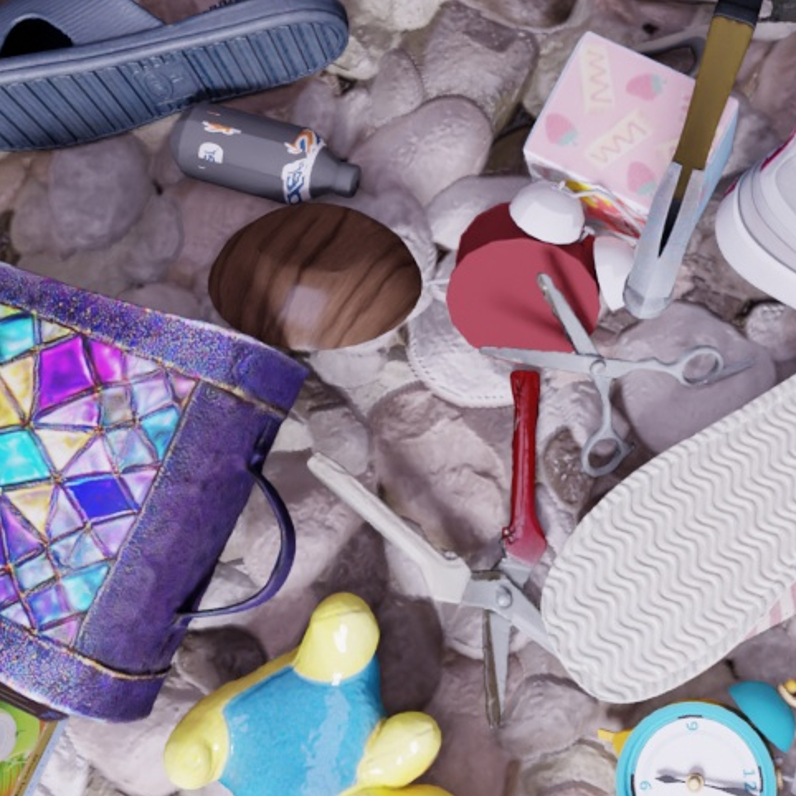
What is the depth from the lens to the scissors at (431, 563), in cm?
83.5
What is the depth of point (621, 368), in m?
0.816
